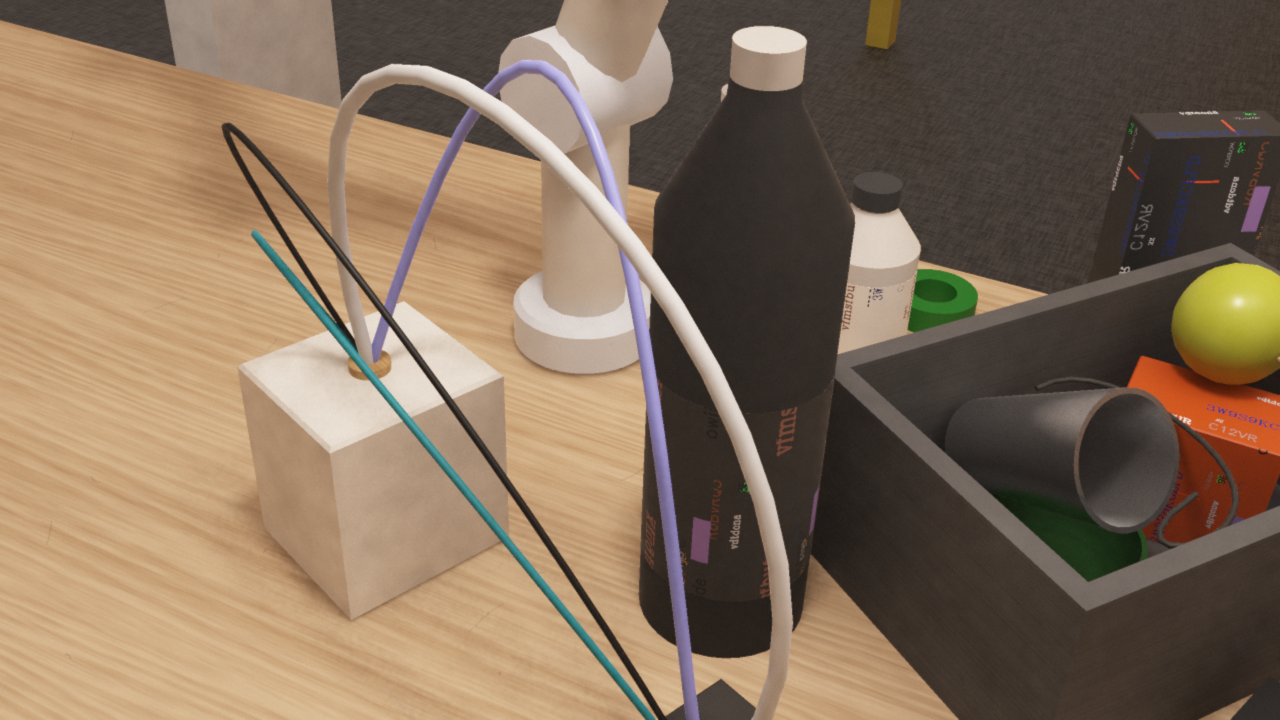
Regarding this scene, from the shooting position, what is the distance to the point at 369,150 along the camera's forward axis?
3.787ft

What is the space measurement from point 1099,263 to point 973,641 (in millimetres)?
354

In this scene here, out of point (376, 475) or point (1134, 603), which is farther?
point (376, 475)

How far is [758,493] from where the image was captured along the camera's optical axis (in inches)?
18.96

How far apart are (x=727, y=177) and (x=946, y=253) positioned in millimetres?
1997

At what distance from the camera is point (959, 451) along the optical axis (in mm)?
729

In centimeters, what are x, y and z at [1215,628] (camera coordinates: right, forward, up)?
(26.3, 61.4, -12.3)

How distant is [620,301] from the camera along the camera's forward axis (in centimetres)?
89.1

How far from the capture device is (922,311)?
36.57 inches

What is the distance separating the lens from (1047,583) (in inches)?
22.33

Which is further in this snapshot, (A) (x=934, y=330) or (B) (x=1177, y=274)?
(B) (x=1177, y=274)

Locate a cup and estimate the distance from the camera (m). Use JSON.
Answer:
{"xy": [1046, 448], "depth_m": 0.661}

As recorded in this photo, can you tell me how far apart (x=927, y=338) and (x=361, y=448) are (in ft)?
0.98

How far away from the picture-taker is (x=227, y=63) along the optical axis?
2.11m

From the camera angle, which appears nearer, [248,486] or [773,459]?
[773,459]

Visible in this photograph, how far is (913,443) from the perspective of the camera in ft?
2.10

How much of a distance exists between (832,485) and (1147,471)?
6.28 inches

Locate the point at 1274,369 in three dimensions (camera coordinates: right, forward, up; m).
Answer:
(0.344, 0.728, -0.005)
